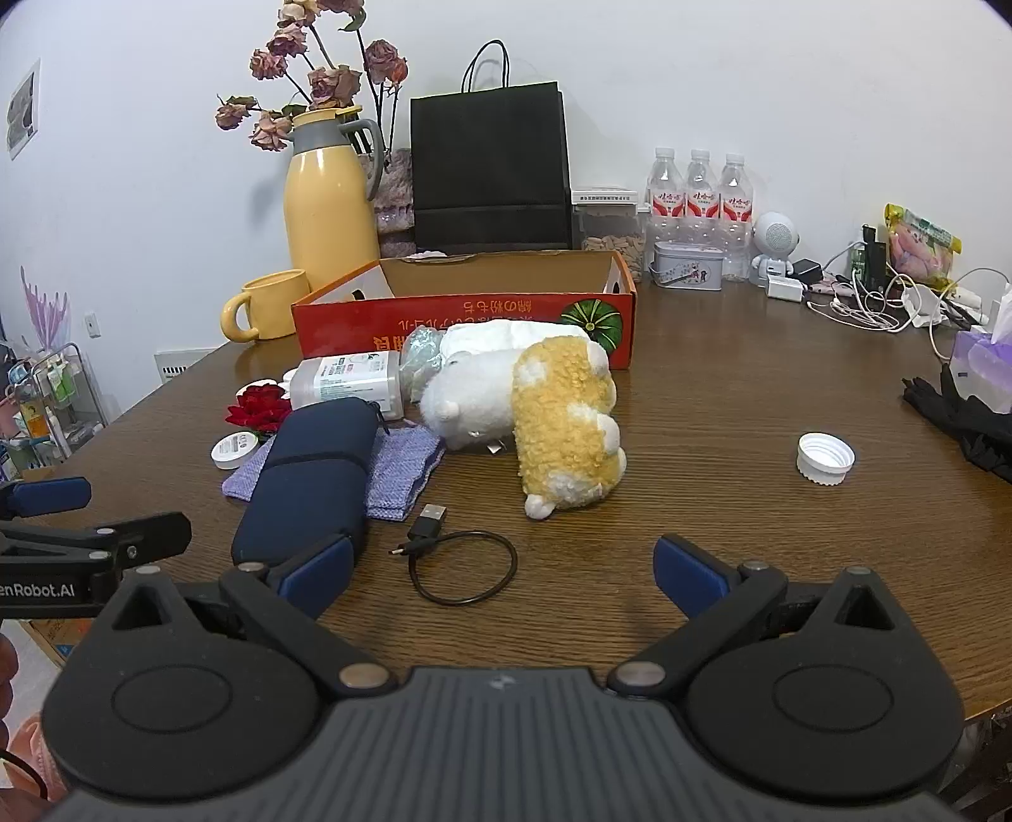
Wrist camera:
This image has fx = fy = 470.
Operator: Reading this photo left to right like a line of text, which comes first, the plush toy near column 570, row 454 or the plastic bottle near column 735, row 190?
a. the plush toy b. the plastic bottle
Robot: a. the plush toy
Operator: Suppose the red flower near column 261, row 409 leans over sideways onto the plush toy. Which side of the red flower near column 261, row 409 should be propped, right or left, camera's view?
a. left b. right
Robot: b. right
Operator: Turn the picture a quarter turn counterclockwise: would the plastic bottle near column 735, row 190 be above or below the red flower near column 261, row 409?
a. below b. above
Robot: b. above
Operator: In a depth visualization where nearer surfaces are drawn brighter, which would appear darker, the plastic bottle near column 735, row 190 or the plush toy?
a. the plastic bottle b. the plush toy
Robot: a. the plastic bottle
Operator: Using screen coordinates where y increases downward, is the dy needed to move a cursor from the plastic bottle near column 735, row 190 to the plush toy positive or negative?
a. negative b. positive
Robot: b. positive
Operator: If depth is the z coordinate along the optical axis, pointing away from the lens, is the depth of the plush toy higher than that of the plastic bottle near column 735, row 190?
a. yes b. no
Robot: b. no
